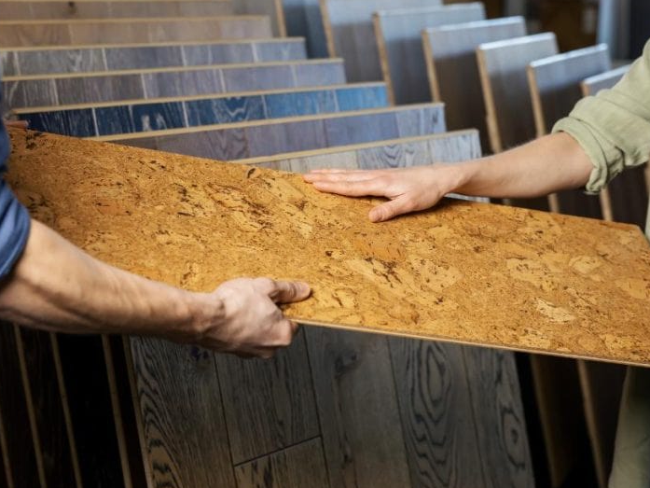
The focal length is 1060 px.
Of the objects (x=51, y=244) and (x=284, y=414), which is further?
(x=284, y=414)

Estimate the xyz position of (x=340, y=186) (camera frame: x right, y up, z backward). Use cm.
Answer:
(2, 8, -153)

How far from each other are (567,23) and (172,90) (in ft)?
15.3

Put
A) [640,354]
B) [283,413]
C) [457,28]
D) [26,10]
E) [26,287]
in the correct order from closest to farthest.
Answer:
[26,287] < [640,354] < [283,413] < [26,10] < [457,28]

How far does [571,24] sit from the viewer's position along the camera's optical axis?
6338 mm

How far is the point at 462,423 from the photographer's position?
2.08 metres

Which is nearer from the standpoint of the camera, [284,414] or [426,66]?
[284,414]

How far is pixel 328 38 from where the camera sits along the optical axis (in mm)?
2998

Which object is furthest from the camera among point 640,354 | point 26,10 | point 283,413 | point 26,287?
point 26,10

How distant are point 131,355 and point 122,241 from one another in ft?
1.19

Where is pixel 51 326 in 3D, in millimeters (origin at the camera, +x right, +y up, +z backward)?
(-279, -84, -1096)

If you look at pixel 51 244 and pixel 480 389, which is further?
pixel 480 389

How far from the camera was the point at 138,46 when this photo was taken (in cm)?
233

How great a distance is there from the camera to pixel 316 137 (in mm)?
2045

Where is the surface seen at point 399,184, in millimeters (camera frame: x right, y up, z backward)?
(110, 88, -1560)

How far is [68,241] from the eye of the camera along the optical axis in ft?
3.67

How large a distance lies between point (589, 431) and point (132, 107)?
4.77ft

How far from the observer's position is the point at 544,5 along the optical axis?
659 centimetres

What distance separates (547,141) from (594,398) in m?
1.12

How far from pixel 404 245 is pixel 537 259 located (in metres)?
0.22

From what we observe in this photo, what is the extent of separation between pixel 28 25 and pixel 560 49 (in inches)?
179

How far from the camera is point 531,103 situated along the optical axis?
9.78ft

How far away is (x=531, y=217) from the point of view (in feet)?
5.51
